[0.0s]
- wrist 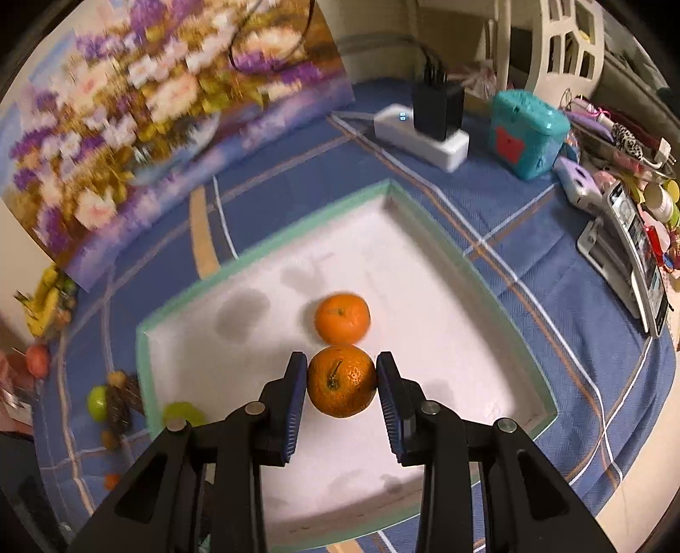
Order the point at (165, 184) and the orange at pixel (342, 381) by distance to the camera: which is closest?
The orange at pixel (342, 381) is closest.
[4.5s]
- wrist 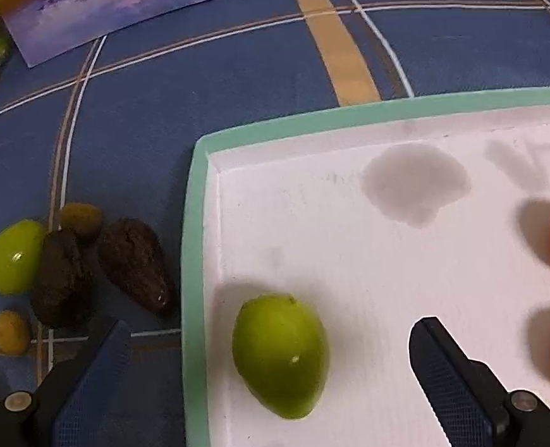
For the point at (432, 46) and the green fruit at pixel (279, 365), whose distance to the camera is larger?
The more distant is the point at (432, 46).
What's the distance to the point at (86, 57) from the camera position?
That's 31.7 cm.
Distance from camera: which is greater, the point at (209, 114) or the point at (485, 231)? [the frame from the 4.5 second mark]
It would be the point at (209, 114).
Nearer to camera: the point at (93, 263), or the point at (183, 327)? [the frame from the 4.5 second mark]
That would be the point at (183, 327).
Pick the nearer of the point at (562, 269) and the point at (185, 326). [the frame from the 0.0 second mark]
Looks like the point at (562, 269).
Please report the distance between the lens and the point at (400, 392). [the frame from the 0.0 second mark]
About 8.6 cm from the camera.
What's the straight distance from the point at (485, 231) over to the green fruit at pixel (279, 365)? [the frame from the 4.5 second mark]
About 12.4 cm.
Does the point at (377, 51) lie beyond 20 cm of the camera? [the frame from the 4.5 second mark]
Yes
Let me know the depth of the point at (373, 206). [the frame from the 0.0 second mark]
The camera is 23.0 cm from the point at (373, 206).
